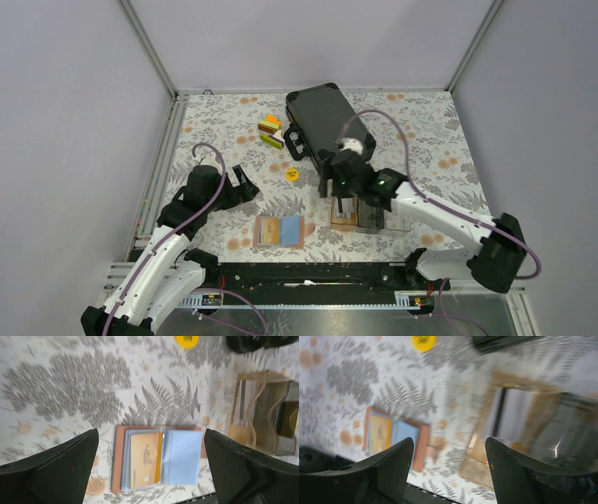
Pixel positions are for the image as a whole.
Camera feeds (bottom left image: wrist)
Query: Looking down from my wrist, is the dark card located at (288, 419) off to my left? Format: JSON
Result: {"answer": false}
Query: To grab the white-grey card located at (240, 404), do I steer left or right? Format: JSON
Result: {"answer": "right"}
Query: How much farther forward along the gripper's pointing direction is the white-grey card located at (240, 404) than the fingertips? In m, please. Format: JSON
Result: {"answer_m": 0.186}
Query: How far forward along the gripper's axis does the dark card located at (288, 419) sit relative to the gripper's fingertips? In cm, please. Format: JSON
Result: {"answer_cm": 18.1}
